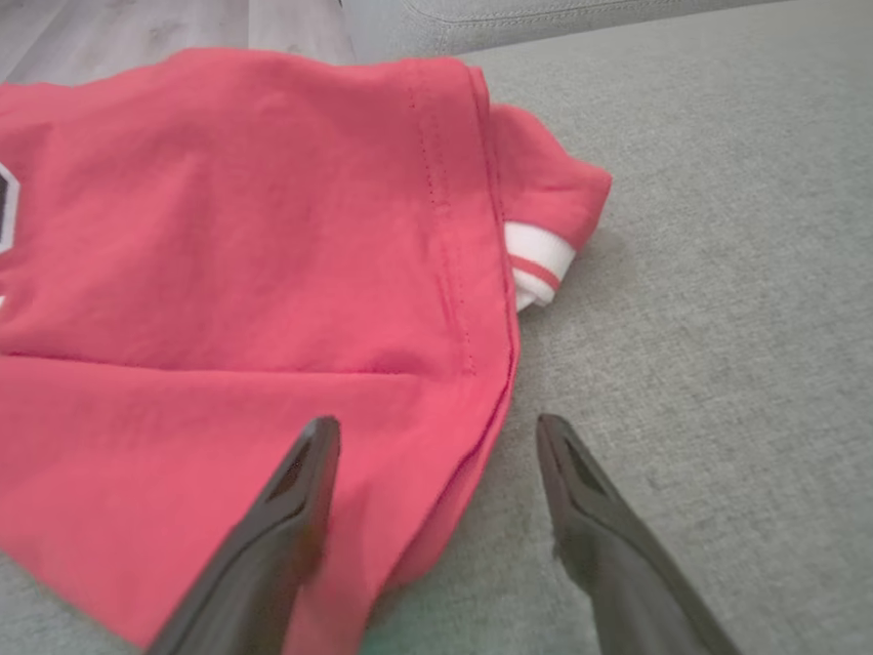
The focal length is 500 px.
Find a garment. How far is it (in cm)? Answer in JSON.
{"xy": [218, 256], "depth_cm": 13.8}
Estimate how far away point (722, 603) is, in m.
0.102
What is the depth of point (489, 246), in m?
0.138
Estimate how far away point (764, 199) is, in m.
0.168
